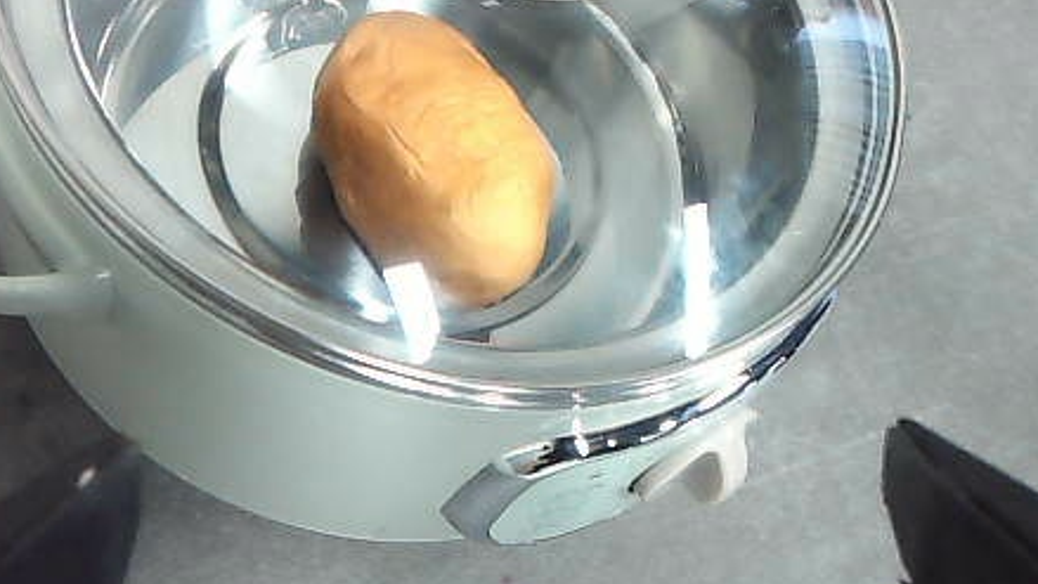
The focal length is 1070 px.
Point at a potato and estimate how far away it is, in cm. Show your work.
Pixel: (438, 161)
Endpoints: (344, 38), (522, 283)
Apparent size = √((522 - 344)² + (283 - 38)²) = 303 px
Real size ≈ 8.6 cm
Depth = focal length · real size / apparent size = 1070 · 8.6 / 303 = 30.4 cm
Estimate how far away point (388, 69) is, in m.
0.299
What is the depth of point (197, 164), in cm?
33.4
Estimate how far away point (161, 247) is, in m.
0.215
